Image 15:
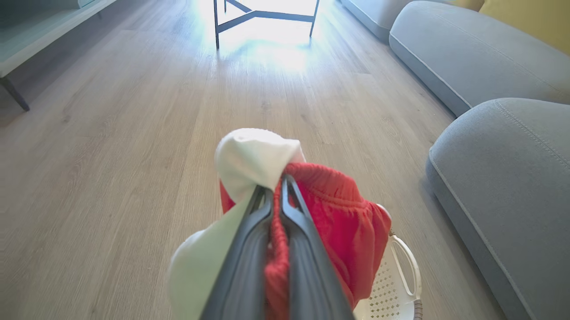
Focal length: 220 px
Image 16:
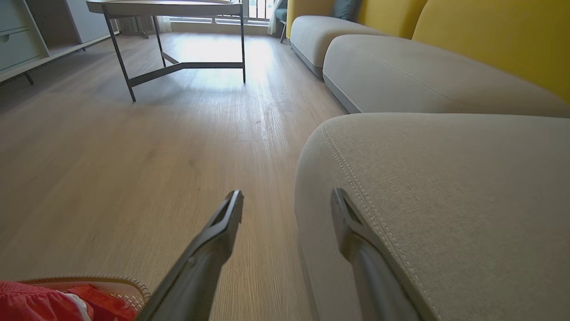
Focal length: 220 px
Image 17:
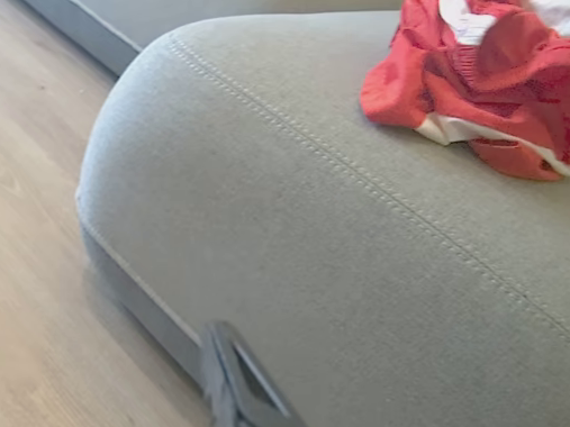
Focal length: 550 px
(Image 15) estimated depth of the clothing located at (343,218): 11.6 centimeters
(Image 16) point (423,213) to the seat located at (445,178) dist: 6.9 centimeters
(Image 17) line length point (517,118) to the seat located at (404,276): 14.0 centimeters
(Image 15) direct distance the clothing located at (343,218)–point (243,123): 74.5 centimeters
